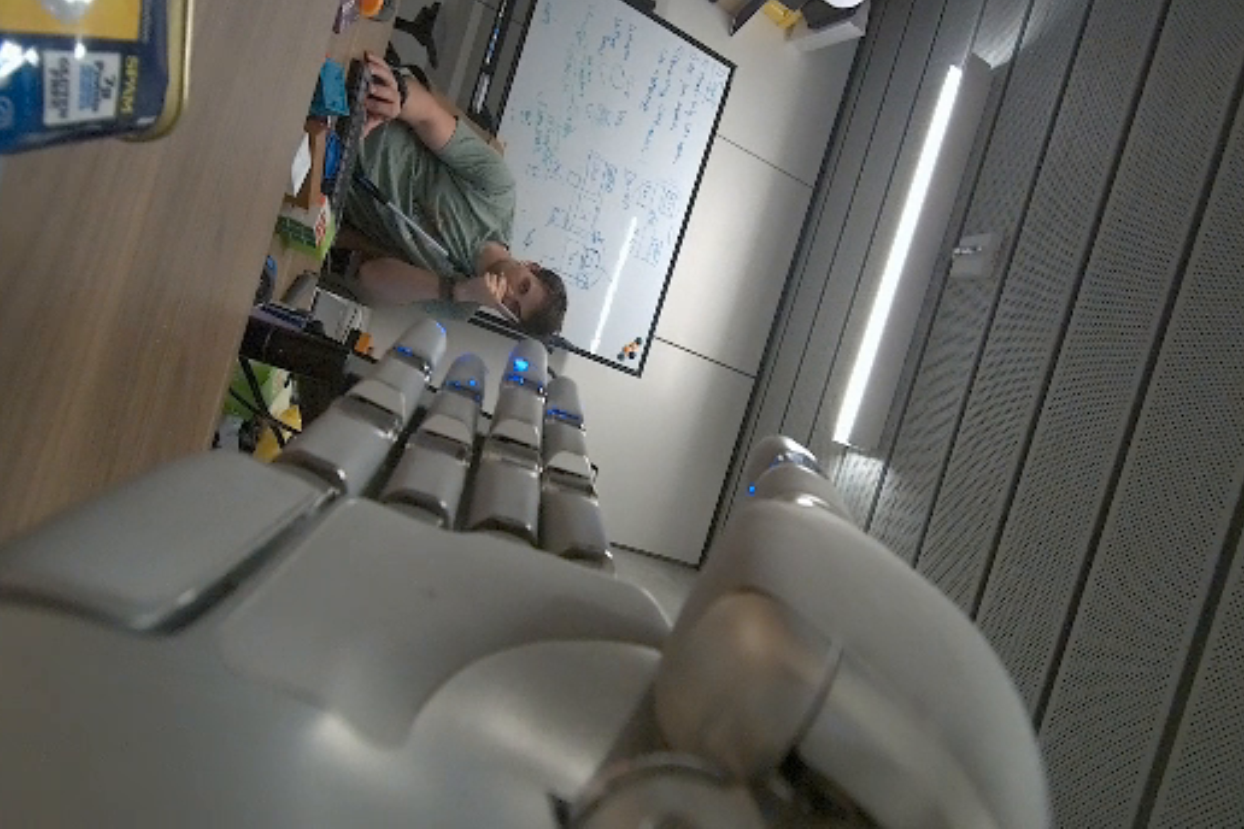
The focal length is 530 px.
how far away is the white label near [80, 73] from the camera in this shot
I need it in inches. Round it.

5 in.

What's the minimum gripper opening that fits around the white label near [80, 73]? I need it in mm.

17 mm.

